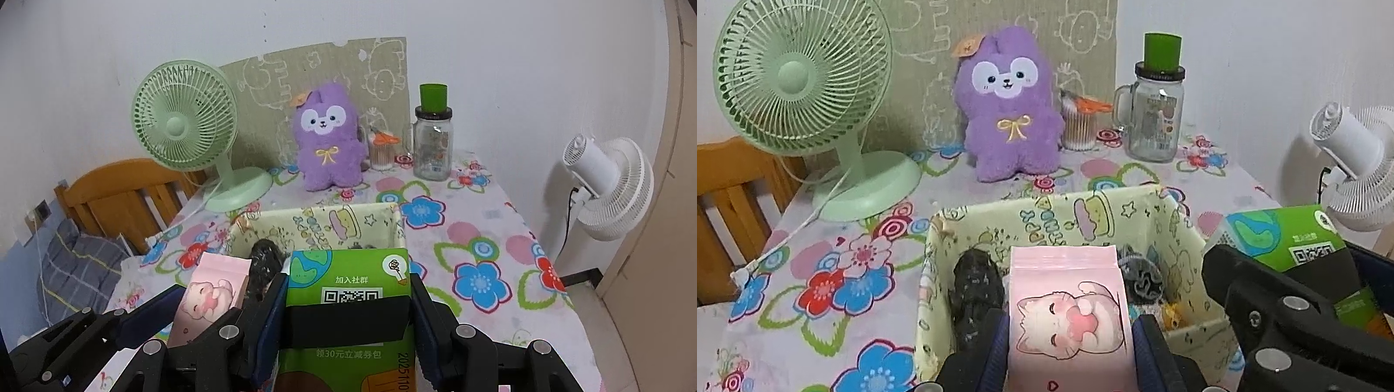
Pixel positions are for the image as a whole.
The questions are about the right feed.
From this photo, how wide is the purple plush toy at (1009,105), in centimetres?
approx. 13.6 cm
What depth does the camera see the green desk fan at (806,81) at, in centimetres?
approx. 29.9 cm
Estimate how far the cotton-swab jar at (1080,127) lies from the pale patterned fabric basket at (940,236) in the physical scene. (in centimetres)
approx. 34.7 cm
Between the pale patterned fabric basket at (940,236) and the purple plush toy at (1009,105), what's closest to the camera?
the pale patterned fabric basket
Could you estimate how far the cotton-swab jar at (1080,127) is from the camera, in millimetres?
approx. 568 mm
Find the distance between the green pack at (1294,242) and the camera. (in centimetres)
approx. 11.4 cm
